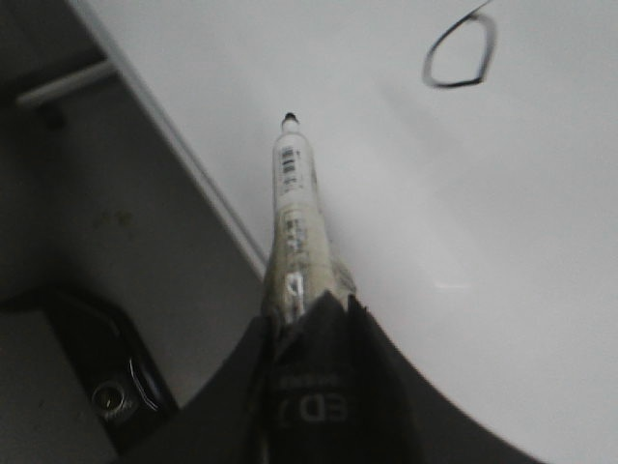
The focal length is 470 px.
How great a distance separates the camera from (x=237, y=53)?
34.7 centimetres

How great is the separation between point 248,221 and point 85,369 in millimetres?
626

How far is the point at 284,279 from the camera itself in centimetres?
12.5

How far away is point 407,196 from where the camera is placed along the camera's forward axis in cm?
27.7

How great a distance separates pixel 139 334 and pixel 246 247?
705mm

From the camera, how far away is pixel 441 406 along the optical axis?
7.6 cm

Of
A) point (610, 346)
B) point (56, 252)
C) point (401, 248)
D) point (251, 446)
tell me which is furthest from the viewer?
point (56, 252)

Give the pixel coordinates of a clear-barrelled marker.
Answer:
[294, 213]

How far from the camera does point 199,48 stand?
1.211 ft

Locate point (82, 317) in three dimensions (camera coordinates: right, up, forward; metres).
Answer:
(-0.411, -0.178, 0.881)

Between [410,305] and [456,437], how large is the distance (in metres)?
0.232

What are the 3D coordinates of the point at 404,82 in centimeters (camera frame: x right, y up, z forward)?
(5.6, 7.9, 27.2)

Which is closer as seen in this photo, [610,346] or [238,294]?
[610,346]

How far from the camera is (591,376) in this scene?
0.776ft

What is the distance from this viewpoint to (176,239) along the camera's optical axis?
1060 mm

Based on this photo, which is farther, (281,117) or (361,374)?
(281,117)

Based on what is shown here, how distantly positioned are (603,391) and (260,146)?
0.252 meters

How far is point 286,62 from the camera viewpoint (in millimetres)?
317
